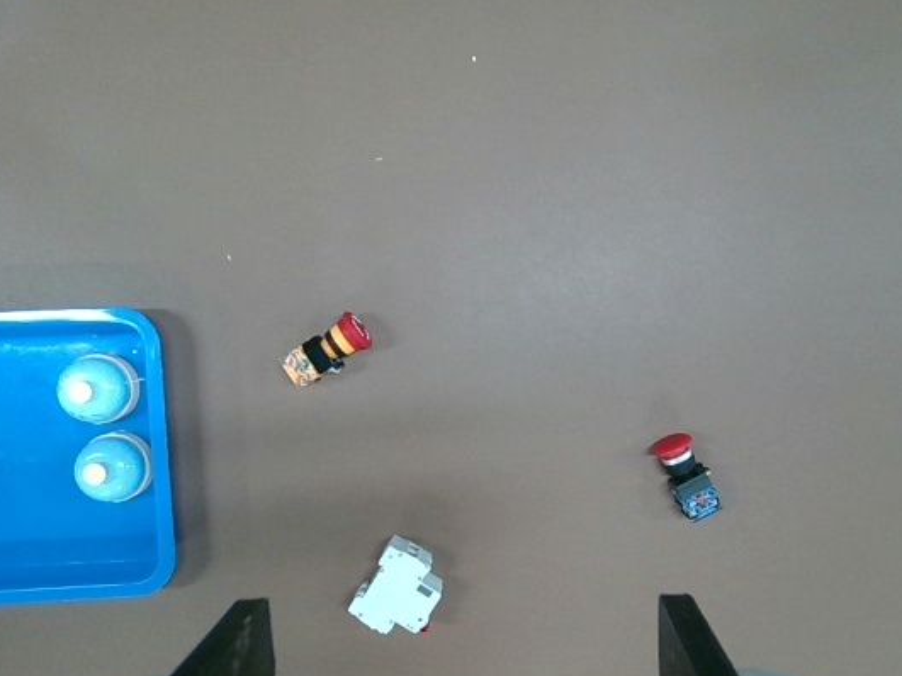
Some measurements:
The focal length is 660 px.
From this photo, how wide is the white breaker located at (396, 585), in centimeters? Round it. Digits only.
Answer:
6
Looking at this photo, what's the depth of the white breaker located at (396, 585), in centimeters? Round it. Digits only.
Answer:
60
